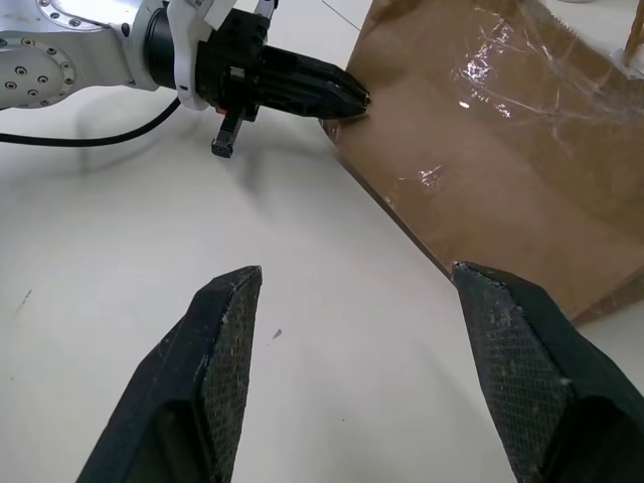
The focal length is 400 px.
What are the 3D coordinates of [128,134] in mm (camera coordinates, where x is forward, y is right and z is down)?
(296, -141, -80)

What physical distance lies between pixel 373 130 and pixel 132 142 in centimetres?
18.3

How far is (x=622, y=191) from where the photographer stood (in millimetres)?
176

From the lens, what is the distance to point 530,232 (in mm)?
207

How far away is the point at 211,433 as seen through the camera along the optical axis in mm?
63

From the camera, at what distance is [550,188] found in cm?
19.8

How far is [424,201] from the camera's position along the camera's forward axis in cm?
24.4

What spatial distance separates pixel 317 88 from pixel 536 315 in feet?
0.719

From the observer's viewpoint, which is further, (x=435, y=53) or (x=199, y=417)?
(x=435, y=53)

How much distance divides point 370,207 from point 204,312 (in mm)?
225

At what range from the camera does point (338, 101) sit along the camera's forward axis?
258mm

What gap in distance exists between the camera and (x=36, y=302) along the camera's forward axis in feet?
0.763

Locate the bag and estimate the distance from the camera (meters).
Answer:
[503, 181], 0.213 meters

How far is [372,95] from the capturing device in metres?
0.263

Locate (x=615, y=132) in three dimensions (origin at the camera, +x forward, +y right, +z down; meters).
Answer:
(0.172, 0.131, -0.048)

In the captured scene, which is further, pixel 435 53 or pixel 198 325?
pixel 435 53

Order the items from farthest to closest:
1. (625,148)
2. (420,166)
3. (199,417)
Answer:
(420,166) → (625,148) → (199,417)

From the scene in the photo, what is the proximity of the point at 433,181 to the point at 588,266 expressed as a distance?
9.2 cm
